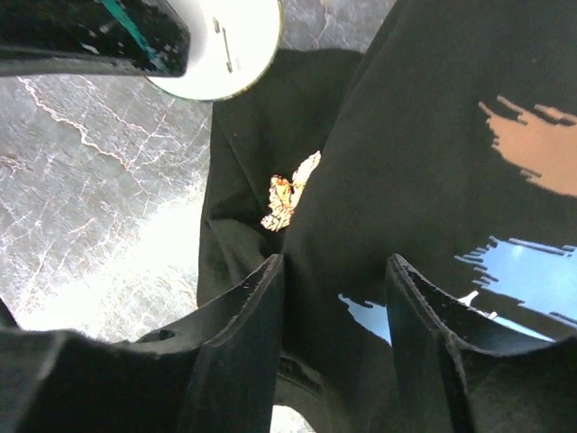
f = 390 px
Where is the T-shirt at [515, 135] left-right relative to the gripper fingers, and how far?
Answer:
74 mm to the right
Under 20 mm from my fingertips to the crinkled gold brooch?
Answer:
Nope
remaining fingertip advance to the T-shirt?
Answer:
46 mm
